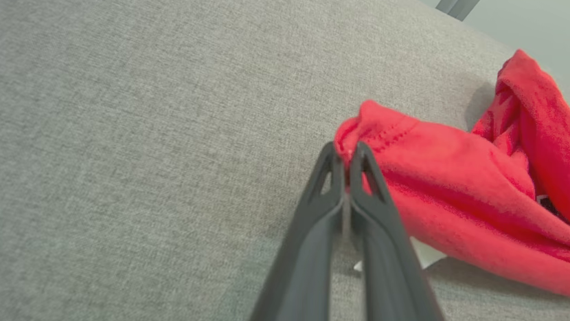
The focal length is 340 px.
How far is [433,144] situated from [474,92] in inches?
6.29

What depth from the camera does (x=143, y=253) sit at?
0.139 m

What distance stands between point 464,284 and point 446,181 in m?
0.068

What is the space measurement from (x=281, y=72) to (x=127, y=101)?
0.281 ft

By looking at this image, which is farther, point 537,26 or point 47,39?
point 537,26

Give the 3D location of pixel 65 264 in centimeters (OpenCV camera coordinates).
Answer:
(-7.8, 3.7, 13.2)

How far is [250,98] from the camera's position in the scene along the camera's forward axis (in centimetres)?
18.8

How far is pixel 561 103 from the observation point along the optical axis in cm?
17.5

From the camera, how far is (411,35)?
0.932 ft

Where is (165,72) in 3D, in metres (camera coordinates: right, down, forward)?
(-0.062, -0.047, 0.182)

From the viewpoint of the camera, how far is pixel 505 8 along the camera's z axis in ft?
1.986

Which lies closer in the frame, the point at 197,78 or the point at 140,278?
the point at 140,278

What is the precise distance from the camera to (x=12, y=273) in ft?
0.416

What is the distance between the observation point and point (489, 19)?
0.632m

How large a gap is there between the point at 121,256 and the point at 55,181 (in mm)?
41

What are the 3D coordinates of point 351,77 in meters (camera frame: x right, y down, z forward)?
(0.046, -0.057, 0.223)

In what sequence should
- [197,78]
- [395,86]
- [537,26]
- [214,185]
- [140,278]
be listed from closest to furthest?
[140,278]
[214,185]
[197,78]
[395,86]
[537,26]

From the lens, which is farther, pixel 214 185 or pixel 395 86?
pixel 395 86

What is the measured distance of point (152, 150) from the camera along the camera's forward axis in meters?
0.159

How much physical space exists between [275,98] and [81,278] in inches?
4.71

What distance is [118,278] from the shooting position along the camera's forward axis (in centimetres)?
13.4

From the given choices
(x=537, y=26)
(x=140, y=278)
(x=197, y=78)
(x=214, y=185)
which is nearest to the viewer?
(x=140, y=278)

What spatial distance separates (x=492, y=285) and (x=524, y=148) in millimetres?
85
